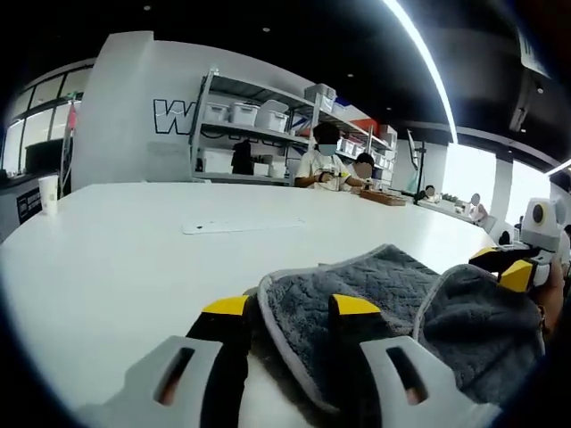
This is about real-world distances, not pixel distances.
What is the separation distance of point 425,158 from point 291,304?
20.655ft

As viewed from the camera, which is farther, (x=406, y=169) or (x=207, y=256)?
(x=406, y=169)

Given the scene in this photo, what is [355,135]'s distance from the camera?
353.6cm

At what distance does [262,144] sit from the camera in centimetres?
273.6

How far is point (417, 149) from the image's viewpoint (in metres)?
1.66

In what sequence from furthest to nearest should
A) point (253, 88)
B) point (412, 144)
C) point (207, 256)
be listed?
point (253, 88)
point (412, 144)
point (207, 256)

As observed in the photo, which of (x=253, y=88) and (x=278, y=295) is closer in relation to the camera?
(x=278, y=295)

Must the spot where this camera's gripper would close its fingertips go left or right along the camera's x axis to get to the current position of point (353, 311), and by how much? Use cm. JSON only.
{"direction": "right", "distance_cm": 3.4}

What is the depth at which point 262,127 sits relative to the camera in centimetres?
205.8

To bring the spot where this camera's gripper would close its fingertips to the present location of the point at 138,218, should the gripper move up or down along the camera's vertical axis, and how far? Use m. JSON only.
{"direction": "up", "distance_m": 0.041}

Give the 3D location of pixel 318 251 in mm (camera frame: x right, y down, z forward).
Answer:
(47, 59, 290)

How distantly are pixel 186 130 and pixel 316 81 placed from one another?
243.1 centimetres

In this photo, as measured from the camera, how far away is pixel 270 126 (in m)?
2.02

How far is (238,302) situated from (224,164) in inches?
87.51

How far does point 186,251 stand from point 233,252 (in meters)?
0.06

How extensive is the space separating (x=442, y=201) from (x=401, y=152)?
3.17 meters

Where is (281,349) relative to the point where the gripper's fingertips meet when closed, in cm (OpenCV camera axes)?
(-0.2, 2.5, -3.9)

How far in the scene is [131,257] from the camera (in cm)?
16.4

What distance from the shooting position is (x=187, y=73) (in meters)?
1.71

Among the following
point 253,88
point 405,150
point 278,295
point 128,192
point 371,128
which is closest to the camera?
point 278,295

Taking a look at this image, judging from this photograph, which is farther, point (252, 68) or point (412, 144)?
point (252, 68)

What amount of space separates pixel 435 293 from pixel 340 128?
3662 mm

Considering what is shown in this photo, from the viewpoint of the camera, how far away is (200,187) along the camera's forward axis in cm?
67.0

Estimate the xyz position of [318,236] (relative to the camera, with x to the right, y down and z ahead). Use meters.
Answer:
(0.055, 0.044, 0.352)

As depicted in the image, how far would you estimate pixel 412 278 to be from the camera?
18.3cm

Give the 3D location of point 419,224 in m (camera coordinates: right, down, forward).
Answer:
(0.553, 0.046, 0.657)

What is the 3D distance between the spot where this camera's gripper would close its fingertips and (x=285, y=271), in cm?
3.9
